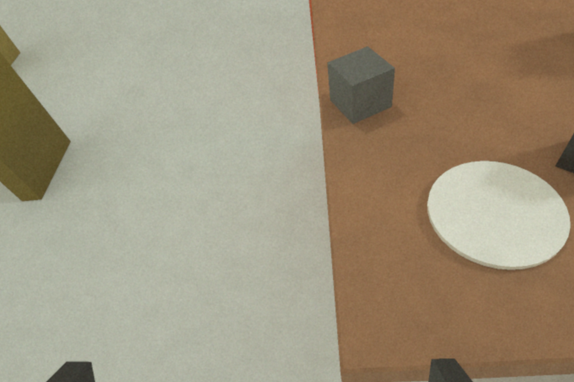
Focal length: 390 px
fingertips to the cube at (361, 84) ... 25.0 cm
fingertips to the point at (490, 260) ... 17.8 cm
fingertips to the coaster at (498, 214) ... 20.7 cm
